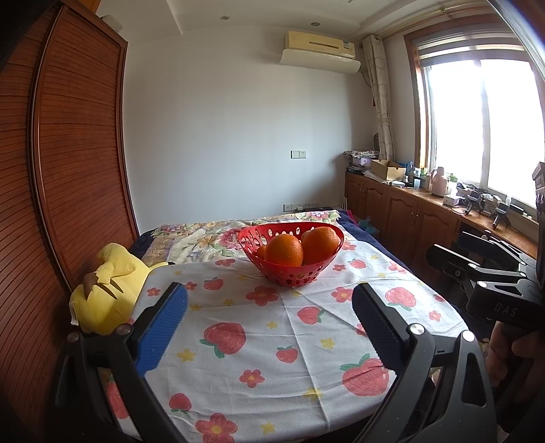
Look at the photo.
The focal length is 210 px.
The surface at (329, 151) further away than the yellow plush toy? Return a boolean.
True
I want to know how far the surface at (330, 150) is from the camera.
Roughly 2.19 meters
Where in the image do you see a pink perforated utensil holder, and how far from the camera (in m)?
I can't answer that: there isn't a pink perforated utensil holder in the photo.
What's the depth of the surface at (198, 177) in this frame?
Roughly 2.06 meters
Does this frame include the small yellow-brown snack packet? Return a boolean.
False
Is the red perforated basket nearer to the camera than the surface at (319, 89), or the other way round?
The red perforated basket
